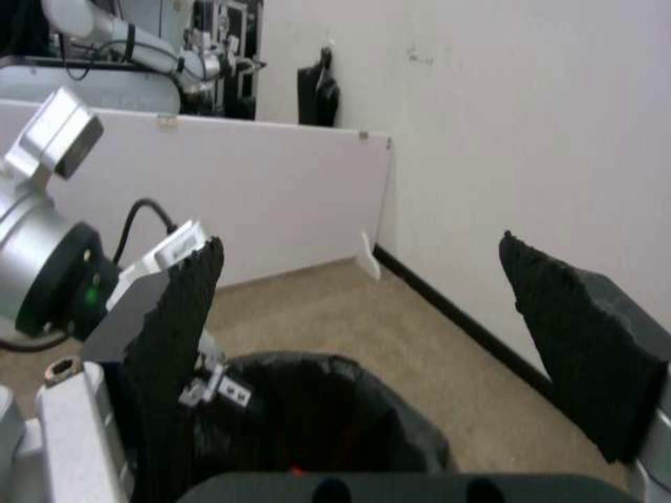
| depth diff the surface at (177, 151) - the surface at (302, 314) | -23.8cm |
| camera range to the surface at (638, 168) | 83.7cm |
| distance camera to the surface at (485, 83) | 110.5cm |
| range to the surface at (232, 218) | 102.8cm |
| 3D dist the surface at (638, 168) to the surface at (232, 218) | 107.8cm |
